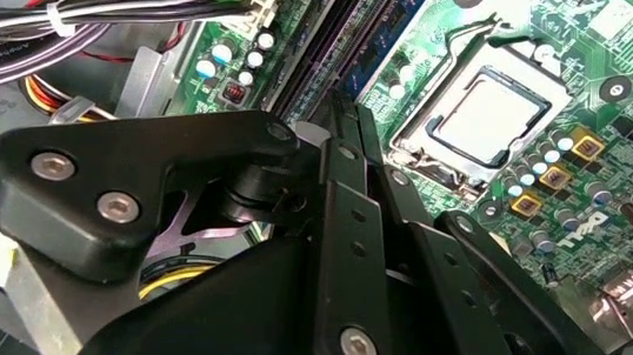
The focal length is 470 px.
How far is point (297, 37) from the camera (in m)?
0.175
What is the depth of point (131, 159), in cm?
8.5
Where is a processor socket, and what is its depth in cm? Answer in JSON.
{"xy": [493, 101], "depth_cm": 18.8}
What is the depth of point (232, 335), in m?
0.066
